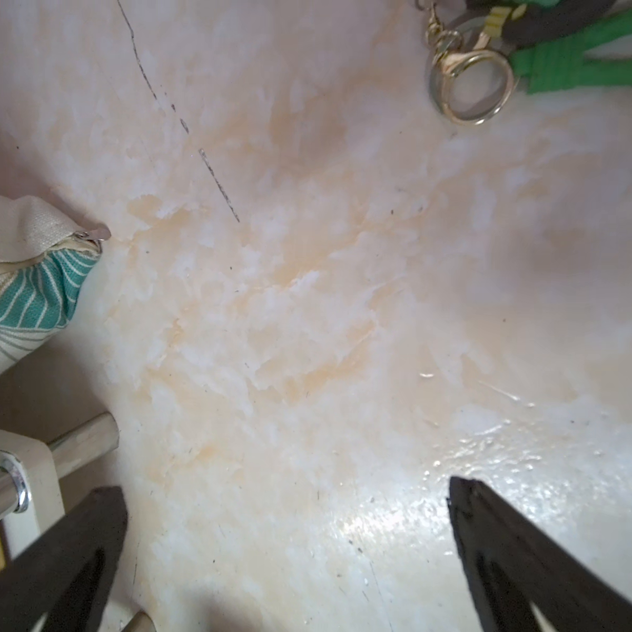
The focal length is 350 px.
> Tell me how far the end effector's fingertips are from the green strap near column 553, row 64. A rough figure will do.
152 mm
